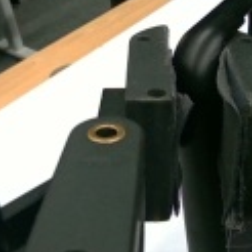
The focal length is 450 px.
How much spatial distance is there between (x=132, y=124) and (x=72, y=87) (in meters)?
0.433

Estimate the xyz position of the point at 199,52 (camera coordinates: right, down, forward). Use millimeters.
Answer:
(17, -17, 101)

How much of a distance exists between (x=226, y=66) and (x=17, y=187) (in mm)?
321

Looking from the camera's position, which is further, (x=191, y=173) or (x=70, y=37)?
(x=70, y=37)

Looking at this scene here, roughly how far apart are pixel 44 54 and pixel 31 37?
1.503m

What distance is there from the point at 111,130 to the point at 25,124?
1.302ft

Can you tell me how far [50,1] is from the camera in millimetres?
2387

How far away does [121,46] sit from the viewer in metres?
0.563

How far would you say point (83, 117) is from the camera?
0.455 meters

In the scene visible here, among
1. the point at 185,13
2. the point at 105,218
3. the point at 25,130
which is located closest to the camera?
the point at 105,218

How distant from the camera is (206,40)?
103 millimetres

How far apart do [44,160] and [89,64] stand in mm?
166

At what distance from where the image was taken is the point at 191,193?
0.339 ft

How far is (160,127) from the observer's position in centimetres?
8.3

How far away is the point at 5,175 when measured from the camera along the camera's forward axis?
1.329 feet

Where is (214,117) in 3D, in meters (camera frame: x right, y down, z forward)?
(0.020, -0.002, 0.101)

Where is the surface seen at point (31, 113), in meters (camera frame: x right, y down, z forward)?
(-0.097, -0.014, 0.475)

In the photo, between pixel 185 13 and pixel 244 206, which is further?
pixel 185 13

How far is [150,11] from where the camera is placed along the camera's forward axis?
2.191 feet

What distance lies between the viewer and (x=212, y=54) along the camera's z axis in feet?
0.331

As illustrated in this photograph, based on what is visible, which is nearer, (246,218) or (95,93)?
(246,218)

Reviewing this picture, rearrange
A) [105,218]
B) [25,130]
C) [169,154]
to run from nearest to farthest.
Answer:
[105,218] → [169,154] → [25,130]

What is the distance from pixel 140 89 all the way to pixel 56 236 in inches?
1.45
